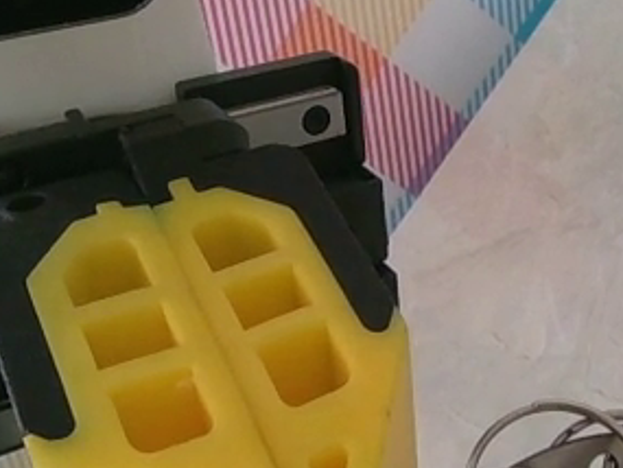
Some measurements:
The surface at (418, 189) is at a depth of 81.4 cm.
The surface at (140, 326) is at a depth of 11.5 cm.
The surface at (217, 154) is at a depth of 13.9 cm.
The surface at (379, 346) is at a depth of 11.2 cm.
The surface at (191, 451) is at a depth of 10.1 cm.
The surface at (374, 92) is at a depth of 77.9 cm.
